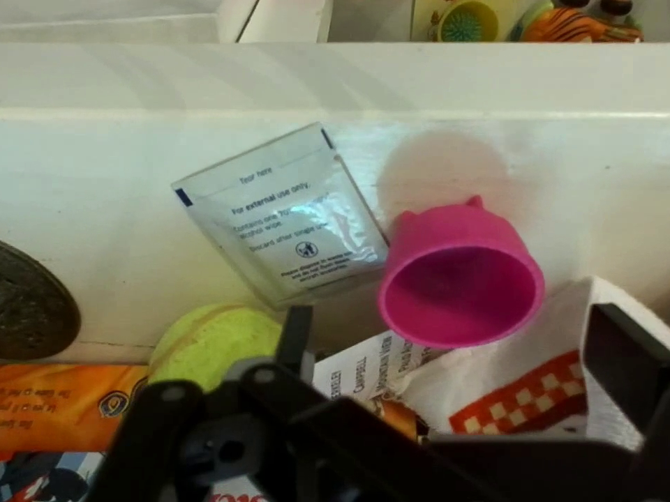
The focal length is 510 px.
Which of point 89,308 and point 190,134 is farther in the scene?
point 89,308

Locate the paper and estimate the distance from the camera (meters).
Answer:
(354, 370), 0.216 meters

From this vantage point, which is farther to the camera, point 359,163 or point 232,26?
point 232,26

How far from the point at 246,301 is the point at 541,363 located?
13.7cm

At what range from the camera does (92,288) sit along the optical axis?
24.0cm

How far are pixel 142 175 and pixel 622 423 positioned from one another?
0.187 m

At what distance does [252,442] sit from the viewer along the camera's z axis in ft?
0.378

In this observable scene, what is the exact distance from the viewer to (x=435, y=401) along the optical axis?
9.16 inches

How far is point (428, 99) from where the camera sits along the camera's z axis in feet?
0.577

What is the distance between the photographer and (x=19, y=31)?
0.878 feet

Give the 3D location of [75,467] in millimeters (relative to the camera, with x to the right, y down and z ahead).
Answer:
(-112, 94, 226)

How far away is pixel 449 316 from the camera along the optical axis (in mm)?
204

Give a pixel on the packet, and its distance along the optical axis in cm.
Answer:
[280, 219], 20.0 cm

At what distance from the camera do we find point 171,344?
0.208 metres

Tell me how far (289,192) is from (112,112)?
65 mm

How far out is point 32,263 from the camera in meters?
0.227

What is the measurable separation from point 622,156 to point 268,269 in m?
0.143

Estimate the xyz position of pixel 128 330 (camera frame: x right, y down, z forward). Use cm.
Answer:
(-10.3, 4.0, 26.1)

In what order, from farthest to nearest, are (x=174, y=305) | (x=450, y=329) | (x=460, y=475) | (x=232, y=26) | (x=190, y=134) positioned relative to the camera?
(x=232, y=26) → (x=174, y=305) → (x=450, y=329) → (x=190, y=134) → (x=460, y=475)
